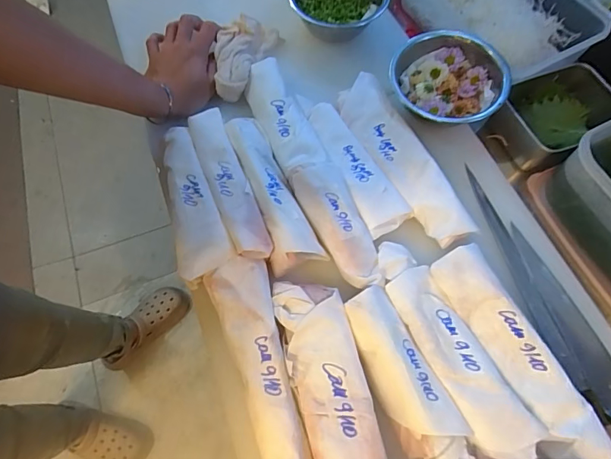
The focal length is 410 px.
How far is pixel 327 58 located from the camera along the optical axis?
0.568 metres

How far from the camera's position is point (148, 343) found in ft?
4.092

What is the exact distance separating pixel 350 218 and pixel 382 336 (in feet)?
0.409

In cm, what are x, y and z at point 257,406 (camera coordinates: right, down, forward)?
(-4.5, 15.7, 38.3)

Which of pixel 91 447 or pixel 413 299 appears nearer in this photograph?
pixel 413 299

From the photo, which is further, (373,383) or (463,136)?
(463,136)

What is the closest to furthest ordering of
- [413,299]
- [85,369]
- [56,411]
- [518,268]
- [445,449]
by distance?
[445,449] < [413,299] < [518,268] < [56,411] < [85,369]

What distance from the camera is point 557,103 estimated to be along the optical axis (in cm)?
55.3

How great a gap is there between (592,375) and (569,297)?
79mm

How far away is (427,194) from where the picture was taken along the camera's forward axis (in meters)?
0.477

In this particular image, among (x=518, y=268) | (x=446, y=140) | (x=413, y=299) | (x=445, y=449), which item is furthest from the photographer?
(x=446, y=140)

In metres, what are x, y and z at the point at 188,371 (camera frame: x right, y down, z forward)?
(-0.347, 0.414, 1.231)

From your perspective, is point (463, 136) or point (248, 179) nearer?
point (248, 179)

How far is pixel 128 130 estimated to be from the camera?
1.563m

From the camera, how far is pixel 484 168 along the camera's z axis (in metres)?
0.532

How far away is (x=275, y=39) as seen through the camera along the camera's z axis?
0.576 meters

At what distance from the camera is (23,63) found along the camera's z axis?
341mm

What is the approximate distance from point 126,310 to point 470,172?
45.43 inches

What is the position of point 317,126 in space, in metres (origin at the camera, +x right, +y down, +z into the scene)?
(0.013, -0.126, 0.500)

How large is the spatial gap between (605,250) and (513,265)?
0.331 ft

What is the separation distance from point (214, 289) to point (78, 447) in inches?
38.65

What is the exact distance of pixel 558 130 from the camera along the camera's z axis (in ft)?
1.804

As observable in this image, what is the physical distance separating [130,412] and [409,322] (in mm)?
1085
